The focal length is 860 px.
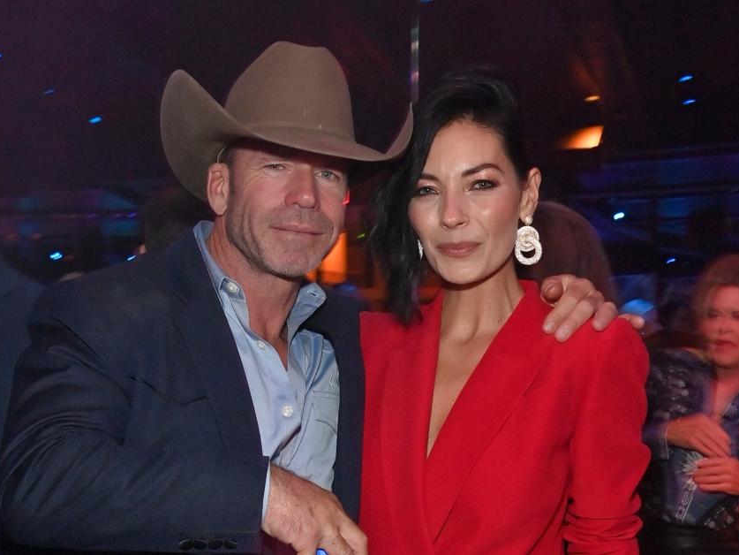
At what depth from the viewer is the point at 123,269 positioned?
1623 millimetres

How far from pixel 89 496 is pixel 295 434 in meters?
0.56

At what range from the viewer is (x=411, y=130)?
1.81 m

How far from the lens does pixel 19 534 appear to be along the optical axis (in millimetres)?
1288

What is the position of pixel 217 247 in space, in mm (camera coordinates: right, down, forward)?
(-323, -63, 1819)

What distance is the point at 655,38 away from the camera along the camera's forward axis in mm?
6374

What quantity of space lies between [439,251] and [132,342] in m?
0.70

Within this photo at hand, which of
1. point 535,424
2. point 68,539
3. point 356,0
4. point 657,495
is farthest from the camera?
point 356,0

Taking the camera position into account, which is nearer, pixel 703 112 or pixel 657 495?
pixel 657 495

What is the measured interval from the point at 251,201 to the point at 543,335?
2.14ft

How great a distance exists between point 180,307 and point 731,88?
19.4ft

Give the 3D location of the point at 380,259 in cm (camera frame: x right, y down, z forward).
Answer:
(3, -4, 212)

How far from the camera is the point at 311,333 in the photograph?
1941 mm

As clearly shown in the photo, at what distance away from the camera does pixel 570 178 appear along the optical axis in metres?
6.72

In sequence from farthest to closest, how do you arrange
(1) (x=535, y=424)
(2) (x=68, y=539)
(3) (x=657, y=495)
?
1. (3) (x=657, y=495)
2. (1) (x=535, y=424)
3. (2) (x=68, y=539)

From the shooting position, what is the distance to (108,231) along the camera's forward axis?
255 inches

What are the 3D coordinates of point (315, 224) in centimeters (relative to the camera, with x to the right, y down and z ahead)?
(-11, -11, 176)

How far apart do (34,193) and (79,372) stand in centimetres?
549

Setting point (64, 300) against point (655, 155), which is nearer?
point (64, 300)

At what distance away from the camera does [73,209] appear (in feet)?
21.4

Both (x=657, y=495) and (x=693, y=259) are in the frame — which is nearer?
(x=657, y=495)

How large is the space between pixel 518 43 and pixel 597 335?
500cm

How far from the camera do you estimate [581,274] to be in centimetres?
266
